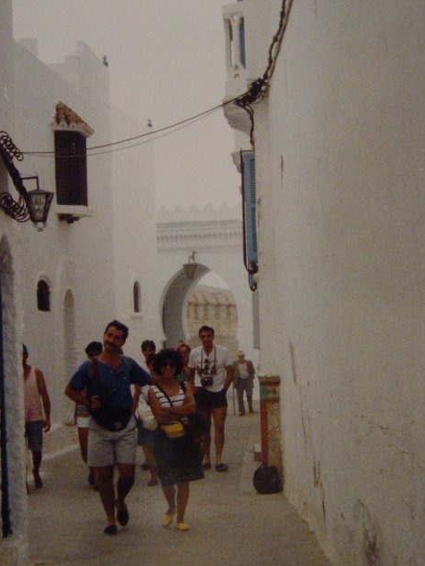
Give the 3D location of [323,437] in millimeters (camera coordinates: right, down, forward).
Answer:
(745, 1044, 6985)

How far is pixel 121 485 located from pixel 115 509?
4.09ft

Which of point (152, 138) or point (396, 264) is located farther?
point (152, 138)

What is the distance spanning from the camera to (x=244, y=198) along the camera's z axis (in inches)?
538

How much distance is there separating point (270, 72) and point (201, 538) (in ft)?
15.8

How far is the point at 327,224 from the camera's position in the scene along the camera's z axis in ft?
20.8

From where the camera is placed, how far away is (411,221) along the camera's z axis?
12.7 feet

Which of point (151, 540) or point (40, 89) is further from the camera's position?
point (40, 89)

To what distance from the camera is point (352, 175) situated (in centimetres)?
527

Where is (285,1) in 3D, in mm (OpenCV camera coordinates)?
(575, -2208, 8102)

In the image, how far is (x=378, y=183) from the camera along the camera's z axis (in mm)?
4535

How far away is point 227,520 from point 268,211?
12.9ft

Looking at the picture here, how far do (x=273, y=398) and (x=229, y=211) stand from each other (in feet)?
65.8

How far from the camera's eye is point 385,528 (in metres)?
4.72

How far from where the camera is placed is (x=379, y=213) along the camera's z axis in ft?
14.8

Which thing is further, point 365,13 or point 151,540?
point 151,540

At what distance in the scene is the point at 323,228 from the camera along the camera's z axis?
6.57 m

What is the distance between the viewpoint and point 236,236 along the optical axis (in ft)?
98.9

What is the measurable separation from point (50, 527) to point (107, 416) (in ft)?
5.56

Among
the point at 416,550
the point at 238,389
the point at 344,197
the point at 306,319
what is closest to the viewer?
the point at 416,550

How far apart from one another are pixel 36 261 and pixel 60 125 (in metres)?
3.14

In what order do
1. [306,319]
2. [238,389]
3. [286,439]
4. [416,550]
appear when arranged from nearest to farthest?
[416,550]
[306,319]
[286,439]
[238,389]

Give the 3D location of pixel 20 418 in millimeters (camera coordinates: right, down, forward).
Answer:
(-1375, 974, 7372)
